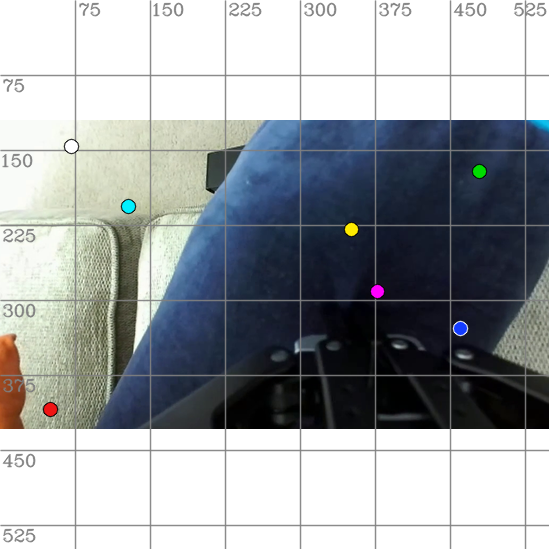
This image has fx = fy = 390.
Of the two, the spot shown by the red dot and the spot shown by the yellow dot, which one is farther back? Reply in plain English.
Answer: My answer is the spot shown by the red dot.
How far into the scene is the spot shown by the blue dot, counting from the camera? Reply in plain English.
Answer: The camera is 15.4 centimeters from the spot shown by the blue dot.
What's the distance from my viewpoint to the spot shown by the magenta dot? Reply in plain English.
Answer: I'd estimate 15.0 centimeters.
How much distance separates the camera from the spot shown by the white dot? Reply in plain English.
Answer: I'd estimate 109.1 centimeters.
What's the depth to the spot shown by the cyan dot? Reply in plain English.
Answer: Estimated at 99.9 centimeters.
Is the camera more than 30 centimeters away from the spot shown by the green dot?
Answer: No
